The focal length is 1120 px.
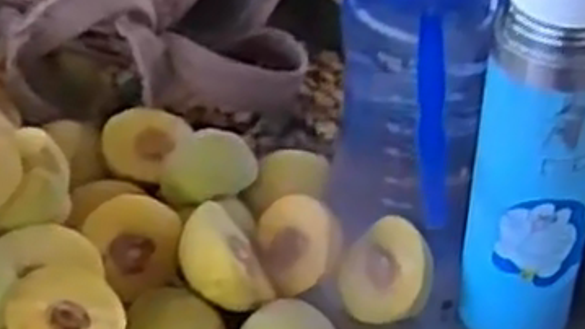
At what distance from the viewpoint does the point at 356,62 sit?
25.07 inches

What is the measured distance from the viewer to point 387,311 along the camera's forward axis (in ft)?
2.043

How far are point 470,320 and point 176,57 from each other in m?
0.273

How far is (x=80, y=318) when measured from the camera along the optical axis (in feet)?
1.882

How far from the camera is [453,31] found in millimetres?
584

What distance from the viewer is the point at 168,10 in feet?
2.833

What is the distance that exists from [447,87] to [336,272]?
132mm

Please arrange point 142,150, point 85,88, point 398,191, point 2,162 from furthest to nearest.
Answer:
point 85,88
point 142,150
point 398,191
point 2,162

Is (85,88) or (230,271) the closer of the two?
(230,271)

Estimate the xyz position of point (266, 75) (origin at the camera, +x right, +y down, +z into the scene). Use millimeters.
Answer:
(-17, -61, 780)

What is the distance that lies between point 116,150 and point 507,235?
0.280 metres

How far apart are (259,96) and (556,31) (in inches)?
11.87

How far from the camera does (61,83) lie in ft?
2.683

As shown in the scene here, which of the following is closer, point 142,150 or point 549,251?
point 549,251

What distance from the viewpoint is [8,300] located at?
57.1cm

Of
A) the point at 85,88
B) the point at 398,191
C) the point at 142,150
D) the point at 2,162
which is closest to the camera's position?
the point at 2,162

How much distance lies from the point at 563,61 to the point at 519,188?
7.4cm

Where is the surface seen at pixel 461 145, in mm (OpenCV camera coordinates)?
(91, -10, 597)

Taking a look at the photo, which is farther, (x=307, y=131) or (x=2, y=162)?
(x=307, y=131)

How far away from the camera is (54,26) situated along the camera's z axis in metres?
0.746

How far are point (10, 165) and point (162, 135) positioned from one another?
17.1 cm

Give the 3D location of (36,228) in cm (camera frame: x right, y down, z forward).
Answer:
(-13.0, 3.4, 59.2)

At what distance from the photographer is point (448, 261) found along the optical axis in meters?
0.649
